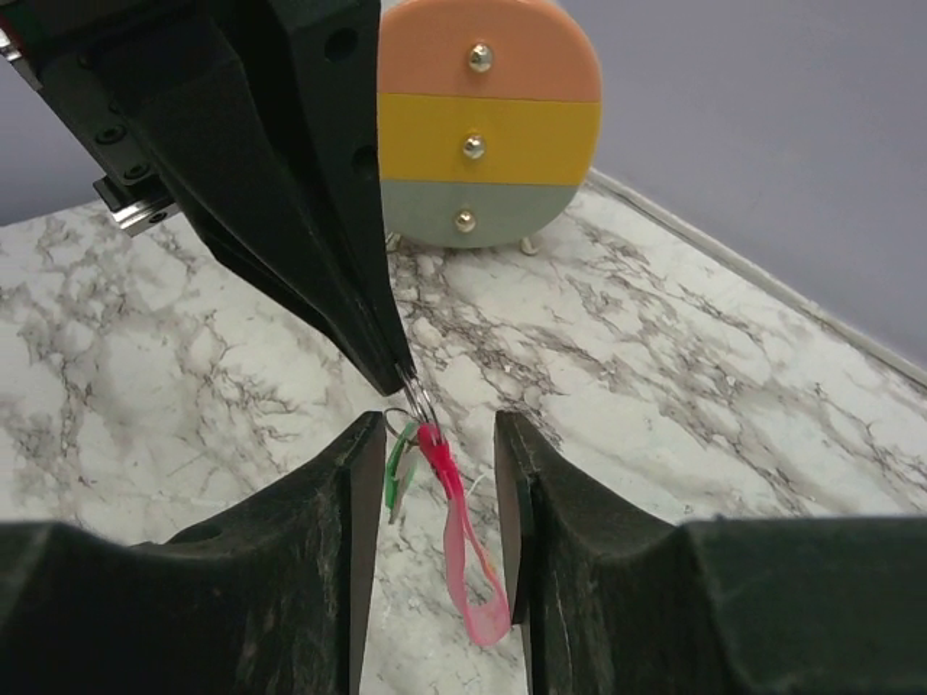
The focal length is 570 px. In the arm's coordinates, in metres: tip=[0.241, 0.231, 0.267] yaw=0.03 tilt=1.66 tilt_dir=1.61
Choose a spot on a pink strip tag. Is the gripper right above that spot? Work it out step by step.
Pink strip tag: pixel (487, 621)
Spot straight below the gripper: (416, 689)
Error right in the image ≈ 0.042 m
Error up in the image ≈ 0.038 m
Image right, in the arm's axes = (cos(yaw), sin(yaw)) = (cos(0.03), sin(0.03)) = (1.000, 0.030)
Image up, in the arm's axes = (-sin(yaw), cos(yaw)) = (-0.030, 1.000)
Move = error right × image right + error up × image up = 0.042 × (1.000, 0.030) + 0.038 × (-0.030, 1.000) = (0.041, 0.039) m
Goal = tip + move = (0.241, 0.231) + (0.041, 0.039) = (0.282, 0.270) m
Distance to move = √(0.041² + 0.039²) = 0.057 m
Lined up (within 0.02 m)? 0.057 ≥ 0.02, so no
